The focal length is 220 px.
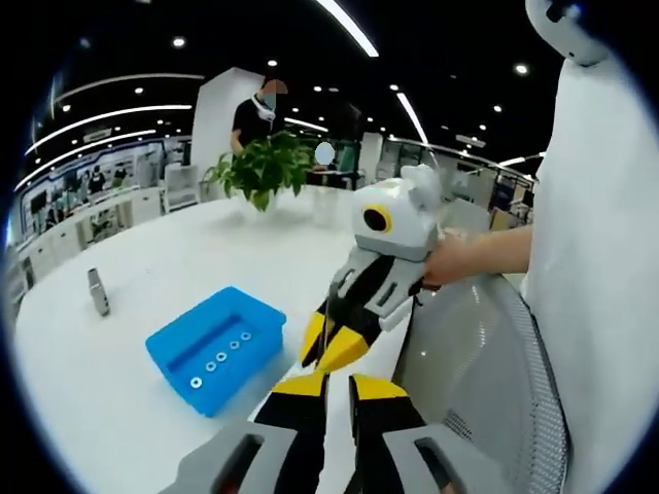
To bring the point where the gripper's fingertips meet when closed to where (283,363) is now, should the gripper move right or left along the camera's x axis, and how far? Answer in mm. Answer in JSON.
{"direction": "left", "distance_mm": 81}

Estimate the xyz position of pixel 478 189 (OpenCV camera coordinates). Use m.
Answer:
(3.429, -1.993, 4.453)

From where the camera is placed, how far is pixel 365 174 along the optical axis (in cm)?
526.4

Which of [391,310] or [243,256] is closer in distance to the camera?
[391,310]

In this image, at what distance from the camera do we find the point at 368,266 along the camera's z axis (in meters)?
0.208

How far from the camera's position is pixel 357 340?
0.520ft

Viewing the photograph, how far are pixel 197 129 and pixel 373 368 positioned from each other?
13.002 feet

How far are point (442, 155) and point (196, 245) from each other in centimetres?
574.3

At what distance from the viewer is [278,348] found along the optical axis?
0.277 metres

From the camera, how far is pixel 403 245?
180mm

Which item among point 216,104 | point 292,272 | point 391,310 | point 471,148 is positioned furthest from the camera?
point 471,148

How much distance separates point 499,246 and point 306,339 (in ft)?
0.794

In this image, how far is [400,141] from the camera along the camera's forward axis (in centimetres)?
476.7

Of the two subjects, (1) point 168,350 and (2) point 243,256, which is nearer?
(1) point 168,350

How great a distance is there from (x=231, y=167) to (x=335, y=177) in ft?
4.262

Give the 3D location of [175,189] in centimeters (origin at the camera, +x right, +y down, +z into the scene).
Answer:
(-210.7, -99.9, 201.4)

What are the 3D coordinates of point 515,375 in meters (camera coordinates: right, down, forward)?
(0.164, 0.101, 0.139)

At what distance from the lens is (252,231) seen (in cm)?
67.0

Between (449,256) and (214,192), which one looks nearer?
(449,256)

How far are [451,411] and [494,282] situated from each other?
0.568ft

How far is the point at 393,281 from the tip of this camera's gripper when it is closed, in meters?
0.093

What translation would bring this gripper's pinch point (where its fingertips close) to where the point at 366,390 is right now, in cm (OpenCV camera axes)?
(0.7, -0.3, -2.7)

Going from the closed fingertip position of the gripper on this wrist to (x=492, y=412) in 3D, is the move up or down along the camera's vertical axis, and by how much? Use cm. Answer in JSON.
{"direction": "down", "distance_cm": 8.2}

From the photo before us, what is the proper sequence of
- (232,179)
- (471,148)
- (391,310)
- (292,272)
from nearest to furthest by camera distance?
(391,310), (292,272), (232,179), (471,148)

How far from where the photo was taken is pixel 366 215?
17.9cm

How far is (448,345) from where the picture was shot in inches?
10.77

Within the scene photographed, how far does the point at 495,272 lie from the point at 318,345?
23.3 centimetres
